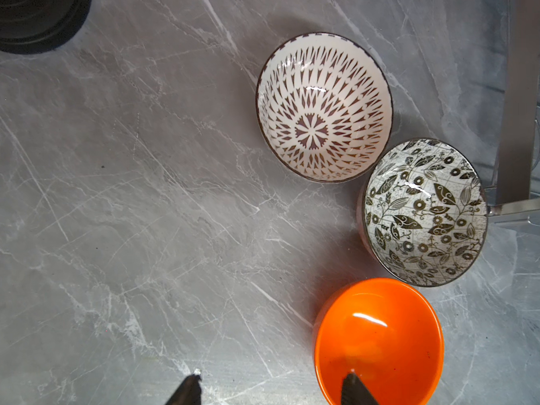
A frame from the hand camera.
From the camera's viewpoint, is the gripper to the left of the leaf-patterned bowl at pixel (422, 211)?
yes

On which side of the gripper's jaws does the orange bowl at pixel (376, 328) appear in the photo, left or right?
right

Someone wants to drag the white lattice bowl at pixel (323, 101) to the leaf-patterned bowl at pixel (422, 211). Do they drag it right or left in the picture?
right

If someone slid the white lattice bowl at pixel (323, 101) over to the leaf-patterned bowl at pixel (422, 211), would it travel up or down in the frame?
down

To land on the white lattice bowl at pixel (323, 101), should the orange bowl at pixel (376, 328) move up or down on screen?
up

